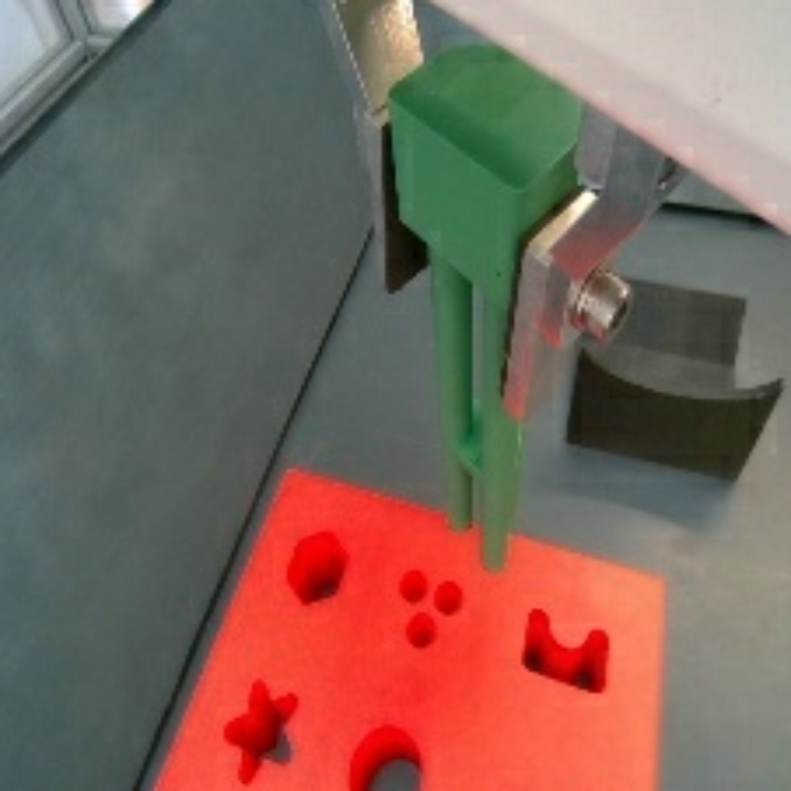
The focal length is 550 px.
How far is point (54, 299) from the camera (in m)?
0.327
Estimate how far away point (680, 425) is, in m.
0.363
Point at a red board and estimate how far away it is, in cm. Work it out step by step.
Pixel: (523, 698)
Edge pixels: (204, 673), (659, 690)
Apparent span = √((659 - 204)² + (690 - 673)²) = 455 px
True span ≈ 23.6 cm
Depth = focal length × true span / apparent span = 550 × 23.6 / 455 = 28.5 cm
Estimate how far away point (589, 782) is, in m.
0.255
